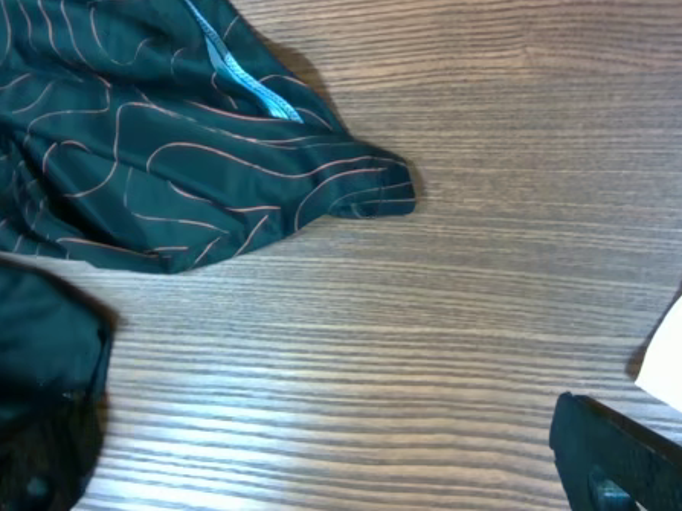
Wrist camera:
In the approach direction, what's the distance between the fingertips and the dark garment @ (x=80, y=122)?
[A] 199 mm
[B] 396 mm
[A] 199 mm
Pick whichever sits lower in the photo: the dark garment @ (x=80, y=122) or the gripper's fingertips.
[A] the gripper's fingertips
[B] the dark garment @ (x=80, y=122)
[A] the gripper's fingertips
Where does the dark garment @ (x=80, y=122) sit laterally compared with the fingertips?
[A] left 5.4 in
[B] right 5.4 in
[A] left 5.4 in
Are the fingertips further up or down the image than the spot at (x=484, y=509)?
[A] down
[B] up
[B] up
